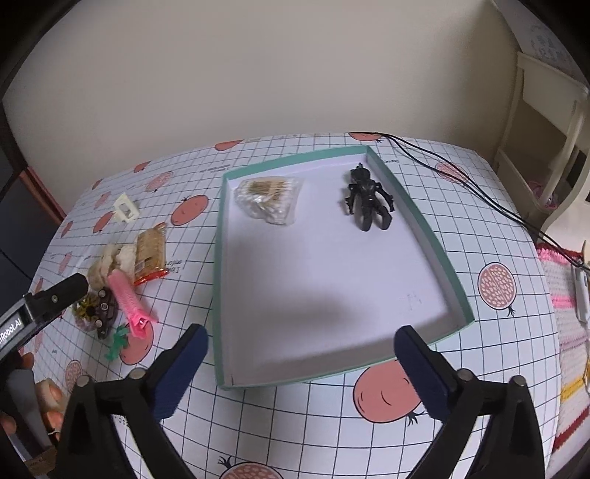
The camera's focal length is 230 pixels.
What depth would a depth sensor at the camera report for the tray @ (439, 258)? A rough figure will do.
200 mm.
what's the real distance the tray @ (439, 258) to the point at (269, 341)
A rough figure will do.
187 mm.
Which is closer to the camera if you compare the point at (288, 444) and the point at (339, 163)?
The point at (288, 444).
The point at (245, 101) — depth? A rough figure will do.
386 mm.
